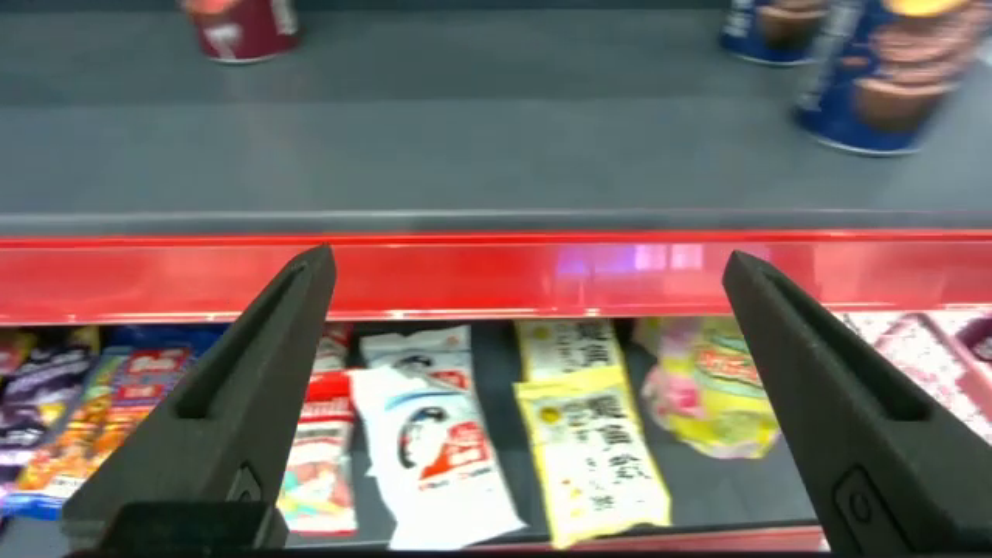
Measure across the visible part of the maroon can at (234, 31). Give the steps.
True size ≈ 6.1 cm
Opposite edges: (196, 31), (298, 31)
Apparent size = 298 - 196 = 102 px
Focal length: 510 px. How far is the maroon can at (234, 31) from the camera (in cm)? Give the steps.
Depth = focal length · true size / apparent size = 510 · 6.1 / 102 = 30.5 cm
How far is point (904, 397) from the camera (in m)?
0.085
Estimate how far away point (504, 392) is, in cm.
58.7
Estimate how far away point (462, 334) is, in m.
0.631
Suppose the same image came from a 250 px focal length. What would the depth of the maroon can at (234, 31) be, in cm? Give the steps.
Depth = focal length · true size / apparent size = 250 · 6.1 / 102 = 15.0 cm
